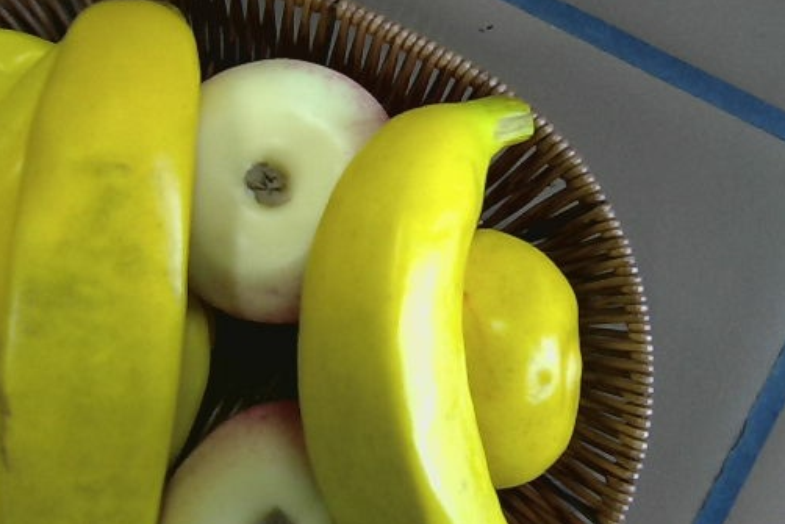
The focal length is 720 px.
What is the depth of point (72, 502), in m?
0.170
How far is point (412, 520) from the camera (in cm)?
16.3
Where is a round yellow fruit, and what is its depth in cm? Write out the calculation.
Location: (519, 315)
Opposite edges: (515, 237), (531, 479)
Apparent size = √((531 − 515)² + (479 − 237)²) = 243 px
Actual size ≈ 6.9 cm
Depth = focal length × actual size / apparent size = 720 × 6.9 / 243 = 20.4 cm
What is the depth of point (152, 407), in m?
0.169
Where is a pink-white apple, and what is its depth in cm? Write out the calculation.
Location: (282, 127)
Opposite edges: (206, 299), (311, 62)
Apparent size = √((311 − 206)² + (299 − 62)²) = 259 px
Actual size ≈ 7.6 cm
Depth = focal length × actual size / apparent size = 720 × 7.6 / 259 = 21.1 cm
